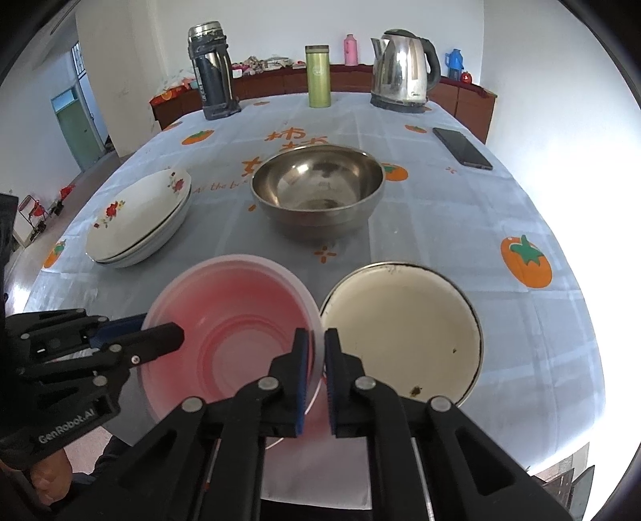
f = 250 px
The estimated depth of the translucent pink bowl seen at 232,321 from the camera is 16.9 centimeters.
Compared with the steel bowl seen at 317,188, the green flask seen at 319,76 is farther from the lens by 21.3 centimeters.
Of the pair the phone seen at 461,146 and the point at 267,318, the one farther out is the phone seen at 461,146.
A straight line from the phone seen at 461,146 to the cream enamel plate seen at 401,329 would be 41.0 centimeters long.
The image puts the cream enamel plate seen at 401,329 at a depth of 17.5 centimeters.
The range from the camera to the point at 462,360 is 13.3 centimeters.
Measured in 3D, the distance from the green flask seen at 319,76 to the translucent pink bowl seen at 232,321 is 62.0 centimeters.
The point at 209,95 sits 52.7 centimeters from the camera.
